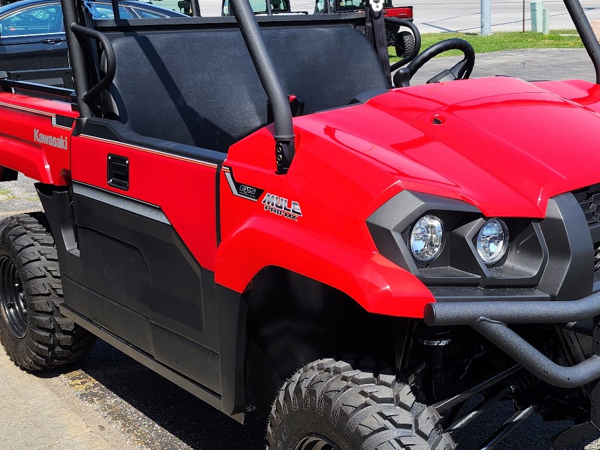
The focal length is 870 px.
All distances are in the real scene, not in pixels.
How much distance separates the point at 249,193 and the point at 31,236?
6.02 ft

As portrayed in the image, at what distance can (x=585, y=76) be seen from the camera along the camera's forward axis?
1409 centimetres

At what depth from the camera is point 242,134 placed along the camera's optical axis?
370 cm

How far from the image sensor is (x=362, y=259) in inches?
83.5

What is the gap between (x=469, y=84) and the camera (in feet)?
9.27

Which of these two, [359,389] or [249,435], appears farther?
[249,435]

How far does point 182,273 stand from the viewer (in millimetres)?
2871

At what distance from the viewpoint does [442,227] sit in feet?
7.14

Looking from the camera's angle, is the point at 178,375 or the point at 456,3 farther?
the point at 456,3

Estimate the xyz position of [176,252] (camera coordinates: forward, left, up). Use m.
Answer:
(2.87, 0.39, -0.09)

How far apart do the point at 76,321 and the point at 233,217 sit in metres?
1.42

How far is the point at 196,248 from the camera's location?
275 cm

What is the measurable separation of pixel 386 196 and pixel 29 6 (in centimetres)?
1046

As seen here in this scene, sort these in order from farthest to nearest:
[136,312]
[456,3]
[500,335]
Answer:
[456,3] → [136,312] → [500,335]

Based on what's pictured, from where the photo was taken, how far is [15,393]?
4.08 m

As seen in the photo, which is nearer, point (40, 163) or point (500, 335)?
point (500, 335)

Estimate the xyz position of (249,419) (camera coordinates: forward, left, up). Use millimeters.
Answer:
(2827, 156, -620)

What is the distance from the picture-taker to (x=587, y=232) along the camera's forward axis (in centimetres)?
216

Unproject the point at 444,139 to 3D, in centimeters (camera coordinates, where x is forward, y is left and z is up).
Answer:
(240, -40, 24)

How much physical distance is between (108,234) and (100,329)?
438 mm

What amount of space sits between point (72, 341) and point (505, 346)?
2468 millimetres

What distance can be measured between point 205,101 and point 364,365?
65.5 inches

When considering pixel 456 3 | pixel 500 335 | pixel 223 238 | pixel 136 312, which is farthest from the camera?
pixel 456 3
